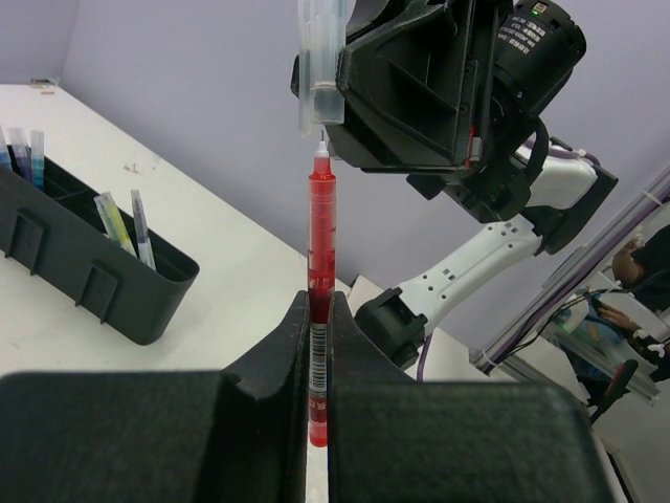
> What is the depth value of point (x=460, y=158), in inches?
7.0 in.
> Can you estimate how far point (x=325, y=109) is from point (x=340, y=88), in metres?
0.008 m.
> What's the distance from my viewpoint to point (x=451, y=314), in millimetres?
818 mm.
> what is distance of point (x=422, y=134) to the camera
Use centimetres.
17.3 cm.
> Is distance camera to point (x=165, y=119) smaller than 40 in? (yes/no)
Yes.
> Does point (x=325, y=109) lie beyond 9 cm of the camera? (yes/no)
Yes.
